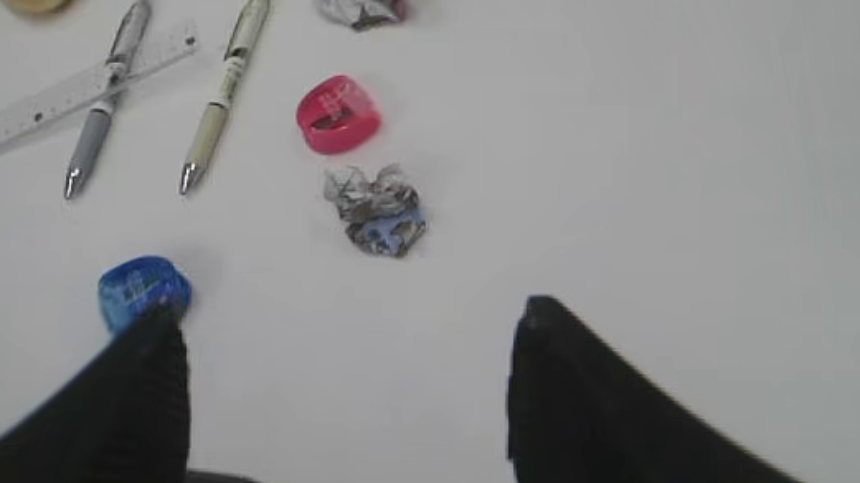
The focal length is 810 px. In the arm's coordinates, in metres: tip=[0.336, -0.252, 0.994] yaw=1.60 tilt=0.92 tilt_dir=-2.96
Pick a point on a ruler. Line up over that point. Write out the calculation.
Ruler: at (30, 114)
Spot straight below the gripper: (452, 476)
Gap right in the picture ≈ -0.230 m
Gap up in the picture ≈ 0.206 m
Picture right, in the arm's axes = (cos(yaw), sin(yaw)) = (cos(1.60), sin(1.60)) = (-0.029, 1.000)
Picture up, in the arm's axes = (-sin(yaw), cos(yaw)) = (-1.000, -0.029)
Move = gap right · picture right + gap up · picture up = -0.230 · (-0.029, 1.000) + 0.206 · (-1.000, -0.029) = (-0.199, -0.236) m
New position = tip + move = (0.336, -0.252) + (-0.199, -0.236) = (0.137, -0.488) m
Distance to move = √((-0.199)² + (-0.236)²) = 0.309 m
Lined up to begin with (within 0.02 m)? 0.309 ≥ 0.02, so no
